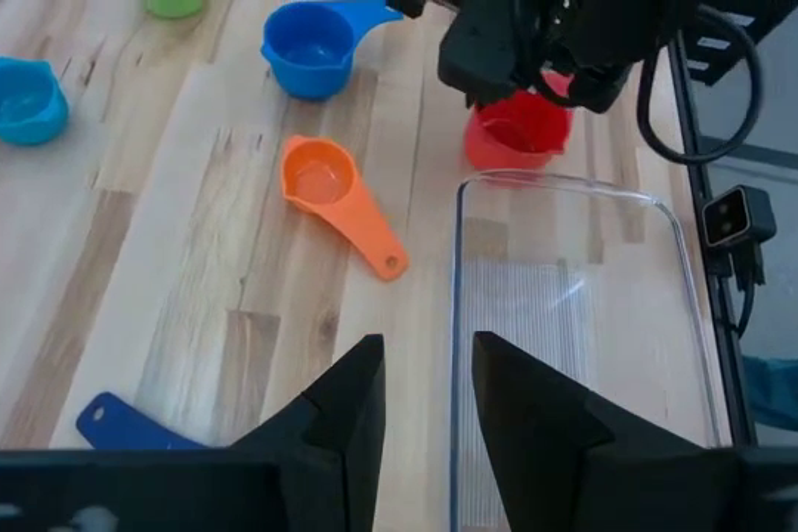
Would a person carrying the blue cup at (3, 87) over to the orange cup at (322, 183) have to move it toward the right or the left side of the photo?
right

If you use the red cup at (519, 127) as a reference, is the orange cup at (322, 183) on the left or the right in the photo?
left

If the gripper has to avoid the blue cup at (3, 87), which way should it move vertically in the image, up or down?
down

In the image, does the blue cup at (3, 87) appear up or down from the orange cup at (322, 183)?
up

